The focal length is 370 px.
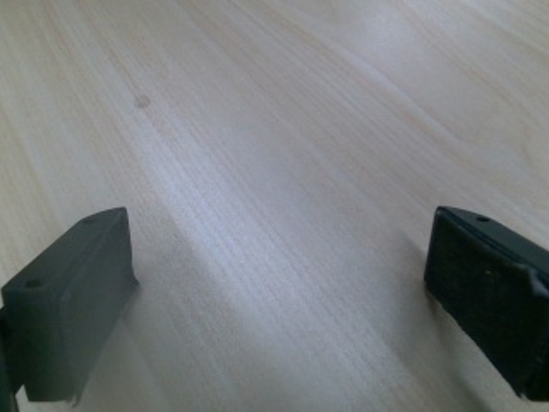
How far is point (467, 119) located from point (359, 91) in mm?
38

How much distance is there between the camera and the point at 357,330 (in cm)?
9.9

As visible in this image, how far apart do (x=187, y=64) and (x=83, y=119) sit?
0.045 m

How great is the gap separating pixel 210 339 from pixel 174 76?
0.318 feet

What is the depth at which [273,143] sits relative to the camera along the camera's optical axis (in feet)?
0.415

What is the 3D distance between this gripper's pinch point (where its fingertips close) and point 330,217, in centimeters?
1.7

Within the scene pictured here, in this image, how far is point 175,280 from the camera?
0.102 meters

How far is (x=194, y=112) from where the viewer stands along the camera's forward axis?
0.431 feet

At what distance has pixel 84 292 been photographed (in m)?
0.065

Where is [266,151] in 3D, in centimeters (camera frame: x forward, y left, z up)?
(12.4, 0.3, 1.8)

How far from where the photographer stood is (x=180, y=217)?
0.367ft

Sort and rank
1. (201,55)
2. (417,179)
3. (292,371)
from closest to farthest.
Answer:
(292,371) → (417,179) → (201,55)

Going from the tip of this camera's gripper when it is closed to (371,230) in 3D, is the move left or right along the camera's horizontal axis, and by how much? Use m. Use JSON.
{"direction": "right", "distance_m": 0.028}

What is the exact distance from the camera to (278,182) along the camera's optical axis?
119 millimetres

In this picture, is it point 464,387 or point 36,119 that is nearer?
point 464,387

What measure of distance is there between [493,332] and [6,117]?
158 mm

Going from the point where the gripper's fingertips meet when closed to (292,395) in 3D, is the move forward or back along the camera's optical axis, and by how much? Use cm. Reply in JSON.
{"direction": "back", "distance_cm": 2.2}

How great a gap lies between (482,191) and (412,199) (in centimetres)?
2.3

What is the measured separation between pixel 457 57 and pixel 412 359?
0.117 m

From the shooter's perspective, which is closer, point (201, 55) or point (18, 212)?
point (18, 212)

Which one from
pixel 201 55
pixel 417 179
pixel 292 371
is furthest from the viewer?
pixel 201 55

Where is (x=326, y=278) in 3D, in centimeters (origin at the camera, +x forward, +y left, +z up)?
(10.5, -1.4, -2.0)

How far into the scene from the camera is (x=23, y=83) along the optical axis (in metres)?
0.134

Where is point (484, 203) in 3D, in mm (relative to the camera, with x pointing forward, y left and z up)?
(120, -64, 1)

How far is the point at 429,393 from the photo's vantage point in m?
0.093

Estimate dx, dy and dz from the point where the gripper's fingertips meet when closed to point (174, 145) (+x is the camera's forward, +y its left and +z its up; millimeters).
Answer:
(11, 34, 27)

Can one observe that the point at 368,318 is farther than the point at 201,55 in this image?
No
